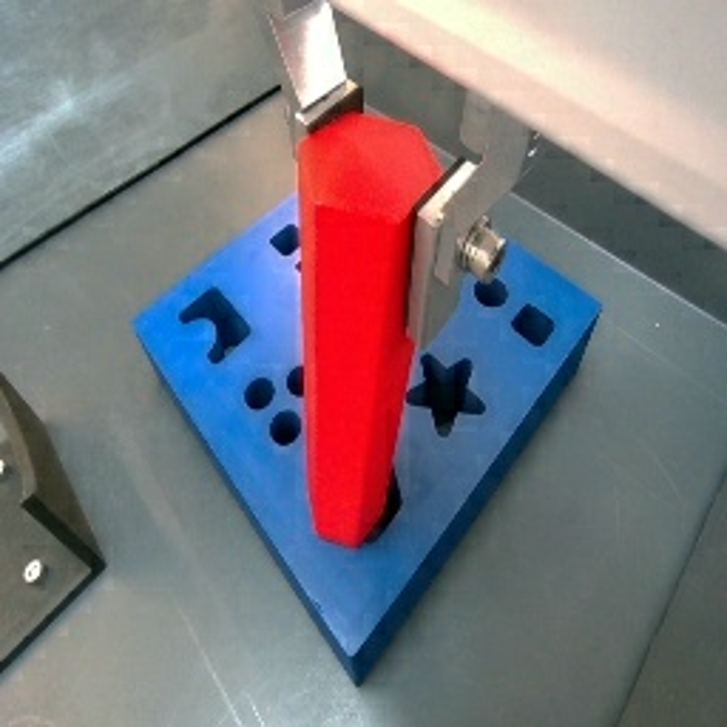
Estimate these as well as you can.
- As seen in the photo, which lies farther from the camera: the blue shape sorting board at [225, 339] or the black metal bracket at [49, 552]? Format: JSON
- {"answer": "blue shape sorting board"}
